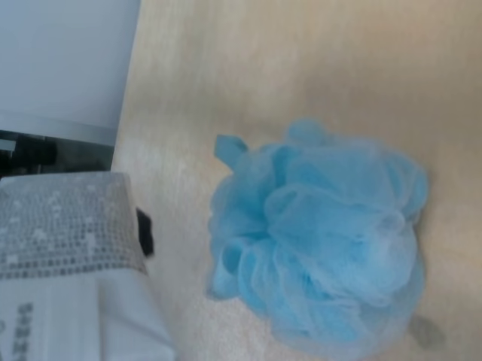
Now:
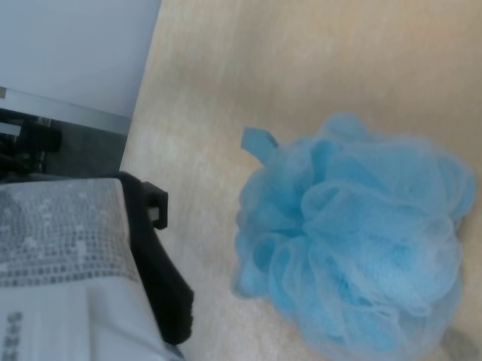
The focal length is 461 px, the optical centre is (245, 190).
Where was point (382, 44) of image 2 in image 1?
[342, 49]
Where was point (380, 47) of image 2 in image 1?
[340, 51]
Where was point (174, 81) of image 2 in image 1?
[155, 92]
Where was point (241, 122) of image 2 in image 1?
[219, 129]
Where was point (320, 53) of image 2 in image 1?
[287, 59]
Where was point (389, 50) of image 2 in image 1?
[349, 55]
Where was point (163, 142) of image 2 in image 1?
[148, 152]
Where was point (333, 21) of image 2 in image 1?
[297, 28]
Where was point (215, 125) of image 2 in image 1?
[195, 133]
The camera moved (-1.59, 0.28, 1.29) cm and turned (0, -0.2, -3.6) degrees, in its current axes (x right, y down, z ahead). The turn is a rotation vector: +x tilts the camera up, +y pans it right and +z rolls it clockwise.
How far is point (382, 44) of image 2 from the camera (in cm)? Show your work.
Same point in image 1: (342, 49)
Lens distortion: small
With the camera's turn undone = (342, 49) rotated by (0, 0.2, 3.6) degrees = (352, 55)
Shift in x = 352 - 382 = -30 px
Pixels from centre = 352 - 245 = 107 px
Depth = (focal length · move right - pixels from centre · move ahead) / shift = (461 · (-1.59) - 107 · 1.29) / (-30) = (-732.99 - 138.03) / (-30) = -871.02 / (-30) = 29.0 cm
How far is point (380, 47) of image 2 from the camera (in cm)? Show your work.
Same point in image 1: (340, 51)
Lens distortion: small
With the camera's turn undone = (340, 51) rotated by (0, 0.2, 3.6) degrees = (350, 57)
Shift in x = 350 - 380 = -30 px
Pixels from centre = 350 - 245 = 105 px
Depth = (focal length · move right - pixels from centre · move ahead) / shift = (461 · (-1.59) - 105 · 1.29) / (-30) = (-732.99 - 135.45) / (-30) = -868.44 / (-30) = 28.9 cm
